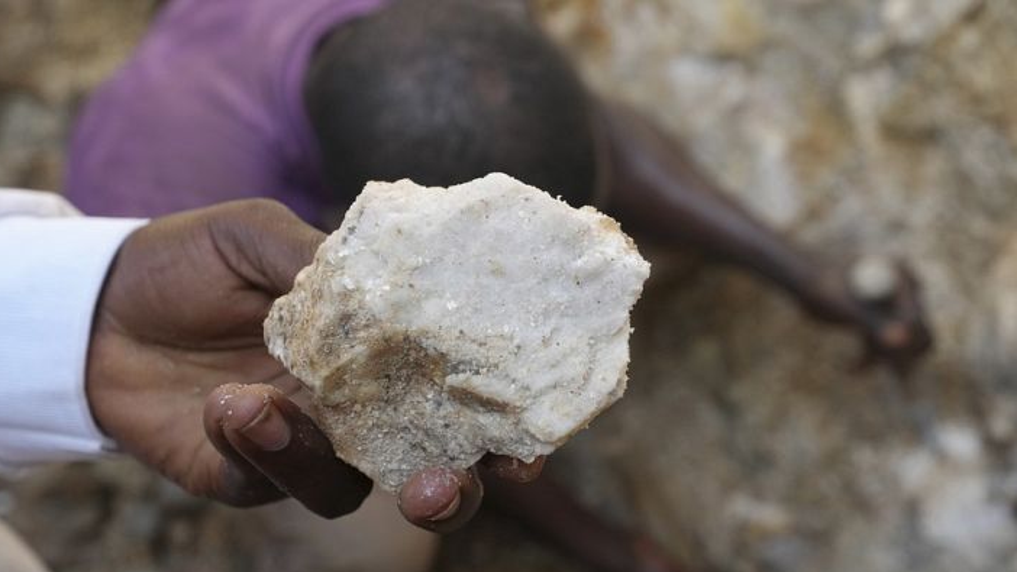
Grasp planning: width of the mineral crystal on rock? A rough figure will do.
109 millimeters
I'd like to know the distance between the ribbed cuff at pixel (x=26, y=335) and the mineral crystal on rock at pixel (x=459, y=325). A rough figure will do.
About 157 millimeters.
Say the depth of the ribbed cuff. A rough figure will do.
Maybe 576 millimeters.
